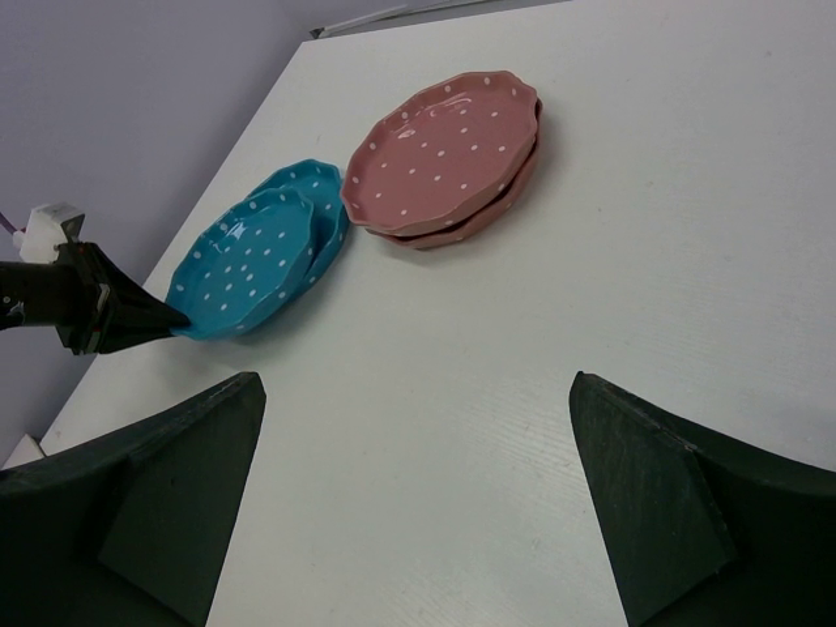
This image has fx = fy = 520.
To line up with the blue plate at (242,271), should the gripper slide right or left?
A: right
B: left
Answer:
B
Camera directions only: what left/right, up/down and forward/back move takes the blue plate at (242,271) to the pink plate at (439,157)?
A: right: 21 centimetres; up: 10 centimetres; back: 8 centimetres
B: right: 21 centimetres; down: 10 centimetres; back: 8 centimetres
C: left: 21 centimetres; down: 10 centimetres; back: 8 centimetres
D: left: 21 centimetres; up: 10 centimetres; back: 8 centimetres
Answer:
A
